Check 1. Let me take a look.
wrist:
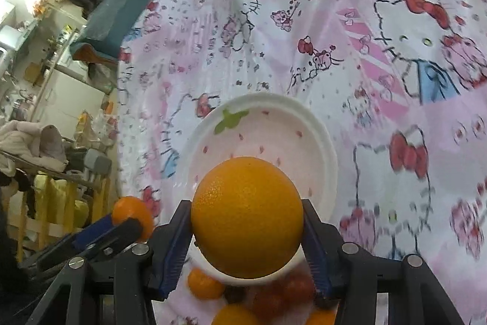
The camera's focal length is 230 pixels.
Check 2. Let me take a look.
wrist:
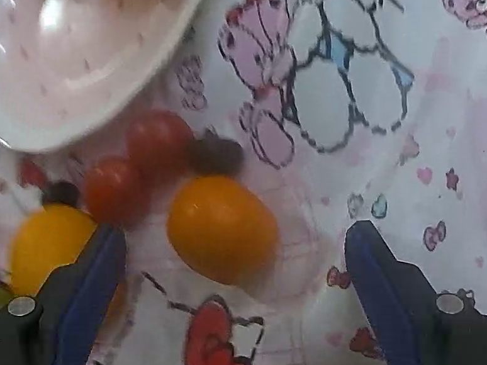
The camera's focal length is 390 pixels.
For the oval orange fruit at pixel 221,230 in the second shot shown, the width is 4.4 cm.
